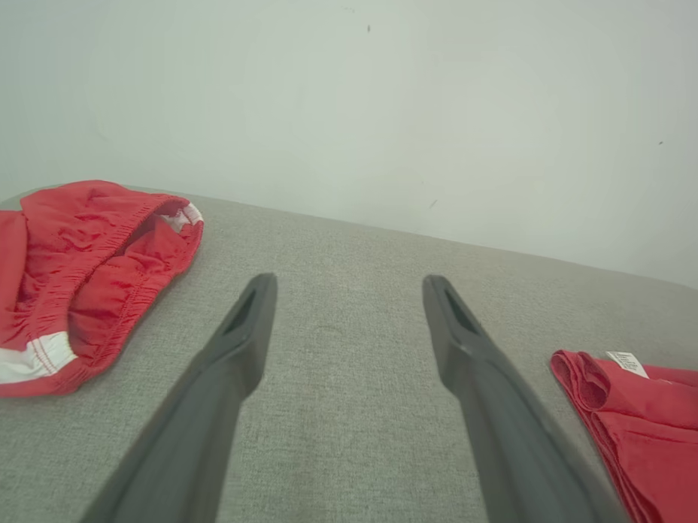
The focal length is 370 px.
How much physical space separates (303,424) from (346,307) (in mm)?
113

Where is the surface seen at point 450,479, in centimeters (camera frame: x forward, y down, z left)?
(19.9, 12.3, -5.7)

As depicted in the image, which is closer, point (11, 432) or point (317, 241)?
point (11, 432)

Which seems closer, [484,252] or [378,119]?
[484,252]

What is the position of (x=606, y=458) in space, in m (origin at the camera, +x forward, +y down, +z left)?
(0.229, 0.128, -0.168)

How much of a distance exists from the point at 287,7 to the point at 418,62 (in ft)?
0.684

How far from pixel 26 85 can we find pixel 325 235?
1.779 feet

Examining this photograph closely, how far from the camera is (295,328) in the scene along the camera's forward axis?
0.876ft

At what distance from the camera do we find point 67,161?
0.587m

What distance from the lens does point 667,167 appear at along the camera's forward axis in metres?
0.679

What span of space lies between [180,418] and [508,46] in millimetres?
679

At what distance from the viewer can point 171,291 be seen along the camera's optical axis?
0.903ft

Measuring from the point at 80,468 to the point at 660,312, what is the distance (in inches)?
22.16

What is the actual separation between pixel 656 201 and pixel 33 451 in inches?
37.69

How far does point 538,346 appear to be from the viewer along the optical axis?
312mm

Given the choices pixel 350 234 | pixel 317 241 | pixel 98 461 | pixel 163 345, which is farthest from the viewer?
pixel 350 234

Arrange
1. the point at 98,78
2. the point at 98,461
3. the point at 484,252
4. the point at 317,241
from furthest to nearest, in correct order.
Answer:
the point at 98,78 > the point at 484,252 > the point at 317,241 > the point at 98,461

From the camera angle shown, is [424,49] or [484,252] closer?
[484,252]

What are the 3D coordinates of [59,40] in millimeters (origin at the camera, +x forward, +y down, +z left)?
(510, -327, 427)

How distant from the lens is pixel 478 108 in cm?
60.5

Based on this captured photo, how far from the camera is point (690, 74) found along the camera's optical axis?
60.6cm

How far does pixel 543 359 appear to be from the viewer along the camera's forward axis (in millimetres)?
299

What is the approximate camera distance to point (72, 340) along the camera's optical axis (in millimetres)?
204
